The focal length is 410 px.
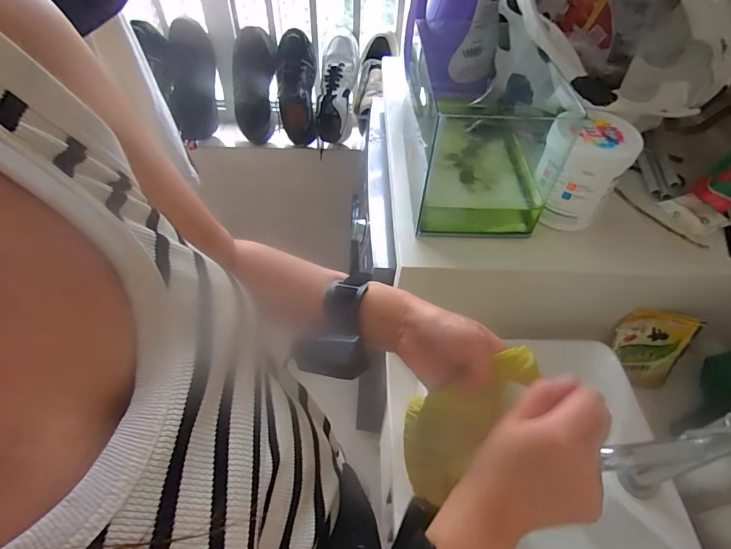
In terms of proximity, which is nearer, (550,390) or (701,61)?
(550,390)

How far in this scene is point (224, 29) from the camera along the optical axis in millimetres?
1162

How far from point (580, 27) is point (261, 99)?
827 millimetres

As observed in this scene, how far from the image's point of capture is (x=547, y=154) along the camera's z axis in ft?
1.962

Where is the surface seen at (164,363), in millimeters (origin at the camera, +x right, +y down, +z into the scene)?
(-110, 49, 224)

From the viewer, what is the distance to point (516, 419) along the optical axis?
28.6cm

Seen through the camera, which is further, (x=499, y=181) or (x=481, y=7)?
(x=481, y=7)

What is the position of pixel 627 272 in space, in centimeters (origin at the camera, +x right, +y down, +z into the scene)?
(38.2, -0.3, 59.8)

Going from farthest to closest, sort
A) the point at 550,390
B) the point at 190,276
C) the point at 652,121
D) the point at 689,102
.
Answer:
1. the point at 652,121
2. the point at 689,102
3. the point at 550,390
4. the point at 190,276

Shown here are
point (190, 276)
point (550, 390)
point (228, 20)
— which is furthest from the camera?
point (228, 20)

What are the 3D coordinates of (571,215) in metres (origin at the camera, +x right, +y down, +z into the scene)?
(0.315, -0.090, 0.627)

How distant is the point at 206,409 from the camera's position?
229mm

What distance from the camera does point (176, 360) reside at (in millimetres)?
228

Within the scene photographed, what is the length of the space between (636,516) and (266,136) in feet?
3.941

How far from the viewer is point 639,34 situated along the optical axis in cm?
74.0

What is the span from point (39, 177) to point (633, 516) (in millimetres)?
702

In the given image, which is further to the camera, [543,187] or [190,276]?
[543,187]

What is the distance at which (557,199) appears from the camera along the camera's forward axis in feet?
2.016

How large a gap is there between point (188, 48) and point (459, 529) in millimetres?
1352

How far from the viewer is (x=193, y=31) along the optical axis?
3.813 feet

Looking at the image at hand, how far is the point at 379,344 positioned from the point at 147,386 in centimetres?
19.9

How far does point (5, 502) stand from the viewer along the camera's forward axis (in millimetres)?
151

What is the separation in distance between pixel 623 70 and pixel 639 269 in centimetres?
39.9
